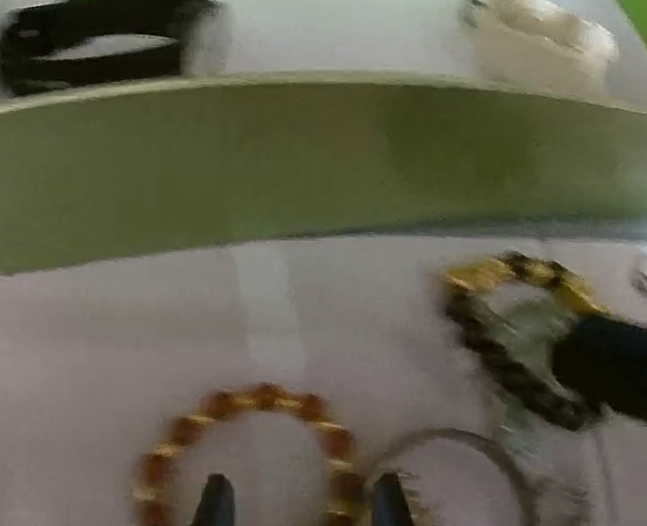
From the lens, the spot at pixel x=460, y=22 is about 24 cm away.
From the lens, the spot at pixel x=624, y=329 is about 14 cm away.
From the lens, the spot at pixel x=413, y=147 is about 14 cm away.
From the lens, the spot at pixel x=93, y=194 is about 12 cm away.
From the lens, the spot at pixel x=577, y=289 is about 19 cm away.
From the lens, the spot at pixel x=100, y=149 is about 11 cm away.
